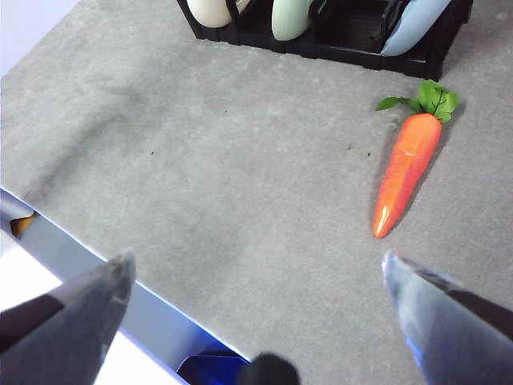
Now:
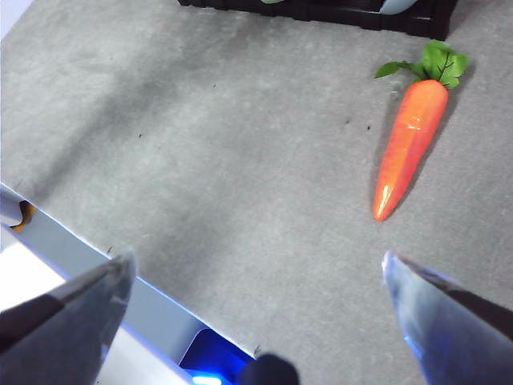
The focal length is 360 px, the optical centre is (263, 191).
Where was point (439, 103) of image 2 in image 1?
[433, 134]
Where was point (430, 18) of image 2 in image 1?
[426, 62]
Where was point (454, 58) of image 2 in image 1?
[447, 96]
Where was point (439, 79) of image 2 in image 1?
[434, 114]
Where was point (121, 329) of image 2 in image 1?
[123, 336]
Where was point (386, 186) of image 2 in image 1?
[385, 206]
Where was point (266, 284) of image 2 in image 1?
[270, 294]
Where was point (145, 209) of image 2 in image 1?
[154, 221]
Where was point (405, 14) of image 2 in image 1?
[403, 57]
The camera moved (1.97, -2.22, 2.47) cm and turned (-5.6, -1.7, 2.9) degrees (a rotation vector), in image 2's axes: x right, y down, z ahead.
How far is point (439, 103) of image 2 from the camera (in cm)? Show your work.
Match in image 1: (433, 134)
Lens distortion: small
Without the rotation = (433, 134) rotated by (5.6, 1.7, -2.9) degrees = (446, 87)
Disparity in y = 87 - 103 = -16 px
Pixels from centre = 87 - 191 = -104 px
Depth = (focal length * move down - pixels from centre * move ahead) / disparity = (360 * (-2.22) - (-104) * 2.47) / (-16) = (-799.2 - (-256.88)) / (-16) = -542.32 / (-16) = 33.9 cm
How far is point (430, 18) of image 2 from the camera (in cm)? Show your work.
Match in image 1: (426, 62)
Lens distortion: small
Without the rotation = (426, 62) rotated by (5.6, 1.7, -2.9) degrees = (438, 10)
Disparity in x = 438 - 430 = 8 px, too small to triangulate
Depth: about 38.2 cm
